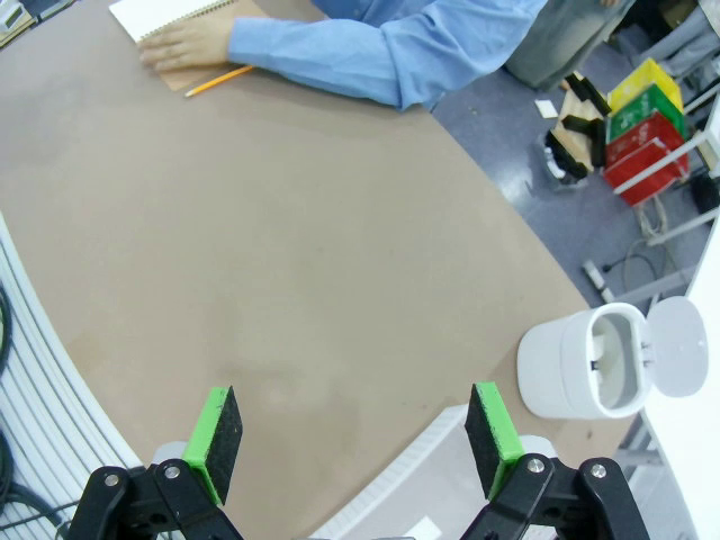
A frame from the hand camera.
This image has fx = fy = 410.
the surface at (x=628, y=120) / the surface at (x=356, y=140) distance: 214.5cm.
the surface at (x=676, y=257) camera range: 194.5cm.
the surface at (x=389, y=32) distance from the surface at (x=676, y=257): 238.1cm.
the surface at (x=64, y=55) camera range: 46.9cm.
